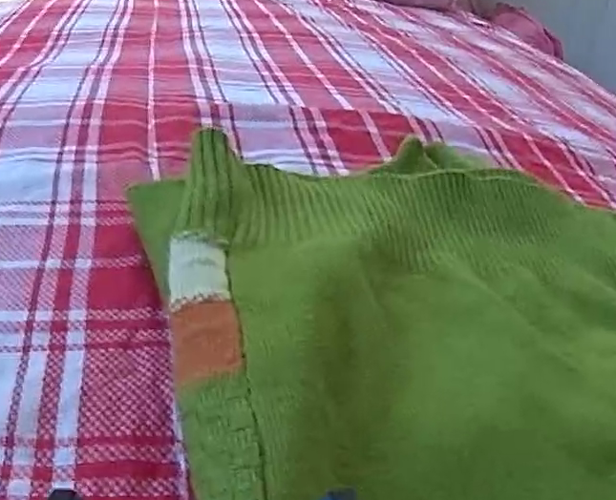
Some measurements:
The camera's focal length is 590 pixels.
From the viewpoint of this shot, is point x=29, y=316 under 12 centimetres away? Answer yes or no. no
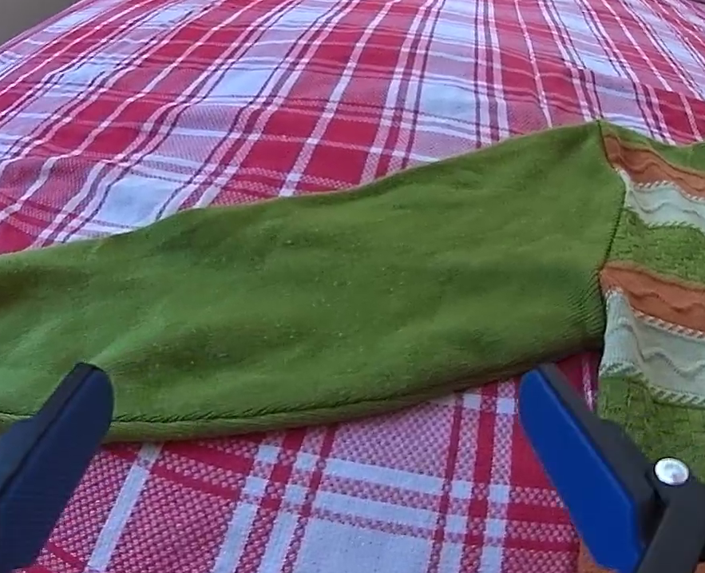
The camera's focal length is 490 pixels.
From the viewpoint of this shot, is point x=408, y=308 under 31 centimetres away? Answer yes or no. yes
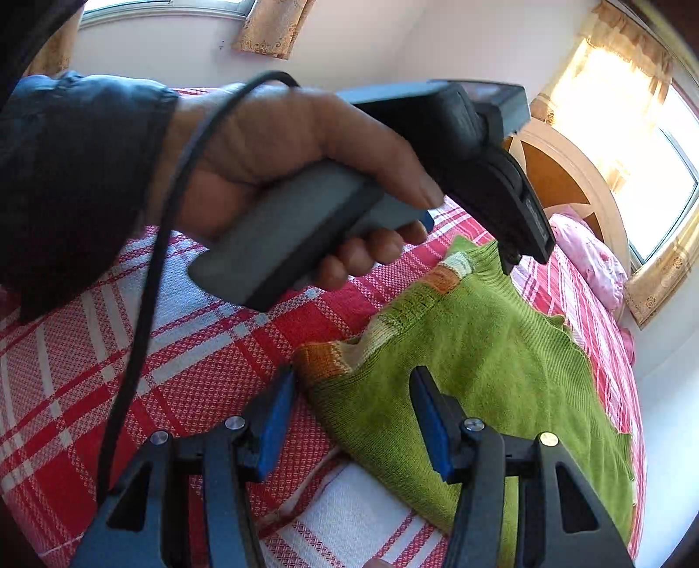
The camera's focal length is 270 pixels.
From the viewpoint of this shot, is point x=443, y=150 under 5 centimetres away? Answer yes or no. no
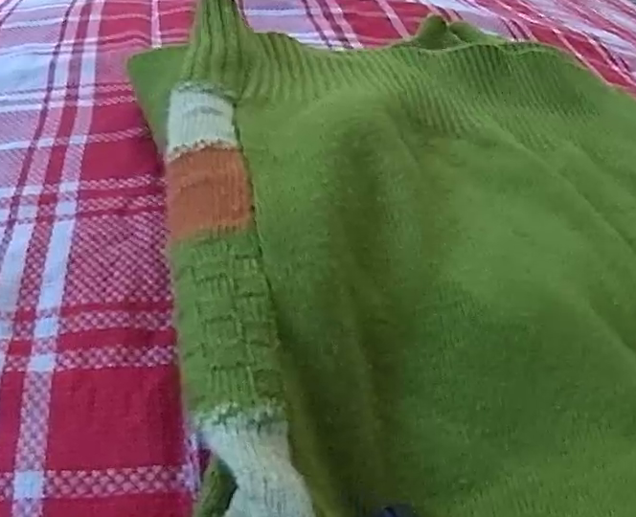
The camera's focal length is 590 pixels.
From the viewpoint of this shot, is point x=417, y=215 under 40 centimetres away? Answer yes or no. yes
